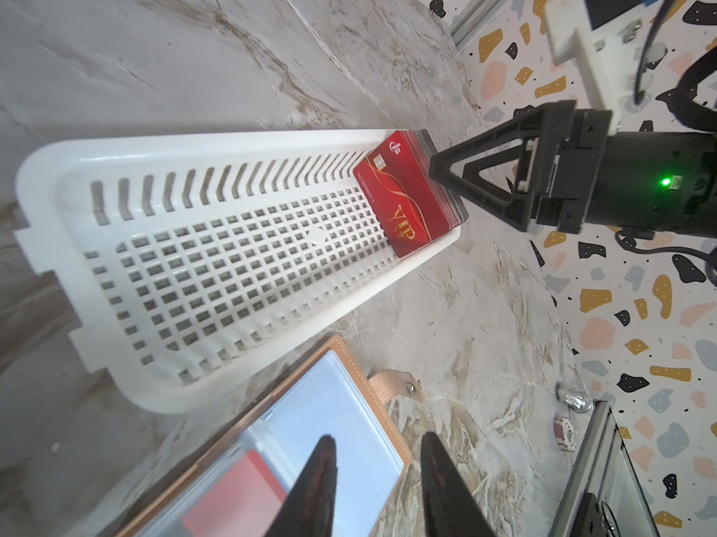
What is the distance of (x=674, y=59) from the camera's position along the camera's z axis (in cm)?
41.5

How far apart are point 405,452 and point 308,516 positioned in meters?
0.173

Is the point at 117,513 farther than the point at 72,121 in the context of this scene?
No

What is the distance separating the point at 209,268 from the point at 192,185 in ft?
0.138

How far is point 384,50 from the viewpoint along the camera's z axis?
384 mm

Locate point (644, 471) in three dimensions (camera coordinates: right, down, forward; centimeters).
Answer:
(51.7, 34.4, 49.7)

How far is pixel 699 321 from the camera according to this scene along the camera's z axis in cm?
42.8

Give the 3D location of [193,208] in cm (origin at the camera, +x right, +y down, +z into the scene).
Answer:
(-9.2, -3.1, 17.9)

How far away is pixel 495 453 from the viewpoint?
281mm

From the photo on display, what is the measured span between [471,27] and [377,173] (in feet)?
1.732

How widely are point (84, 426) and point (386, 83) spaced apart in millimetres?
383

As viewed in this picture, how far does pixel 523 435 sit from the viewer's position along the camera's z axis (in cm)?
31.9

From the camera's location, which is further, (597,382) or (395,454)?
(597,382)

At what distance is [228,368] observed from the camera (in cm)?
12.9

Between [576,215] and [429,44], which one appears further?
[429,44]

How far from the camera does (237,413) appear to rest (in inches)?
6.39

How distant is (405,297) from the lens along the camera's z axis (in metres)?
0.270
